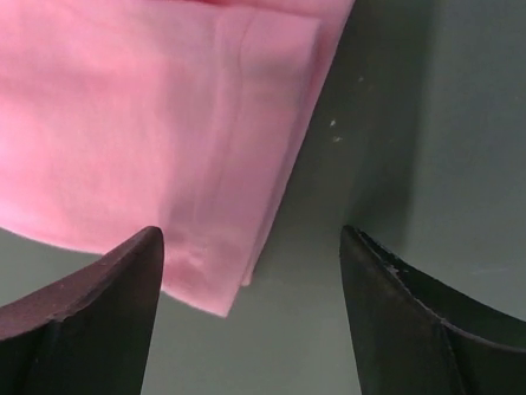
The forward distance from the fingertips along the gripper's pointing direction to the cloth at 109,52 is 32 mm.
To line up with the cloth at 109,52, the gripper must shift left.
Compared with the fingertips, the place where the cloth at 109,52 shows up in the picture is higher.
